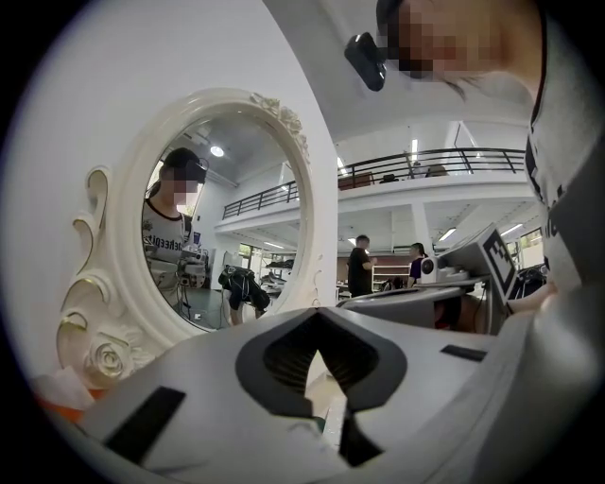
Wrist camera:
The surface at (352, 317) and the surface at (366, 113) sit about 154.4 inches from each other.
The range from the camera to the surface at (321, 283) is 22.5 inches.
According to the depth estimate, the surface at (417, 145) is 104.1 inches from the camera.
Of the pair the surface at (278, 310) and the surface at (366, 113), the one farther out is the surface at (366, 113).
